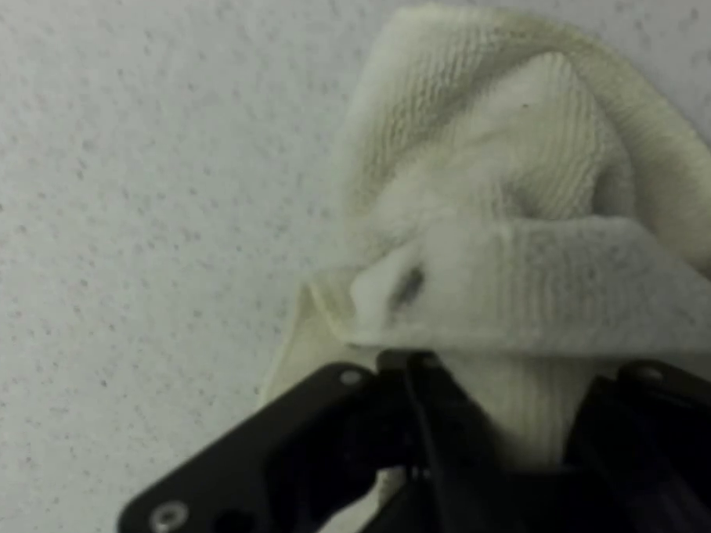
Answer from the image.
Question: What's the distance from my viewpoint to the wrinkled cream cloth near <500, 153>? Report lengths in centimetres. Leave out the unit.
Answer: 14.1

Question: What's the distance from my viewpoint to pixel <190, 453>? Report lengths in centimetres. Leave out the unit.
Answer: 21.1

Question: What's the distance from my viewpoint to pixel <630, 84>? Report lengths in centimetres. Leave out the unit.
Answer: 14.6

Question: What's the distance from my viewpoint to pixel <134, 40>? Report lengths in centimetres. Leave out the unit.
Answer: 16.0

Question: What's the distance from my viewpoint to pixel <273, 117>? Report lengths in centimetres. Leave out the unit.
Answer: 16.3

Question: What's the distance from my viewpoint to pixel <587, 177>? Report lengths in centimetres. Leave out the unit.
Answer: 13.8

